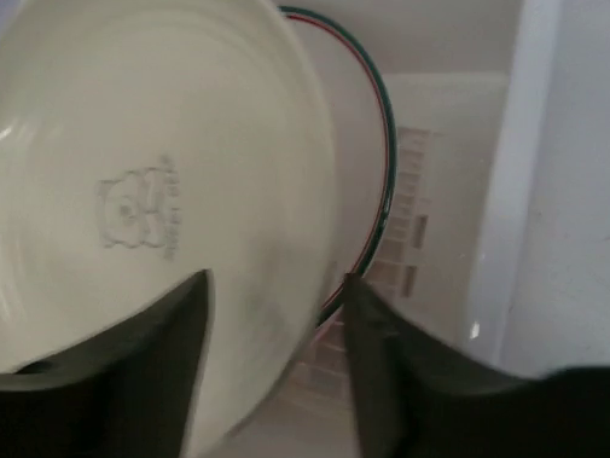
- point (64, 5) depth: 18 cm
- farther from camera (point (541, 289) vs point (157, 54)): Point (541, 289)
- line length point (157, 54) to point (64, 5): 4 cm
- point (100, 122) distance from lens: 19 cm
- camera distance point (34, 123) minus point (150, 347): 11 cm
- spatial distance point (150, 347) to point (34, 141): 16 cm
- point (34, 141) z-depth: 20 cm
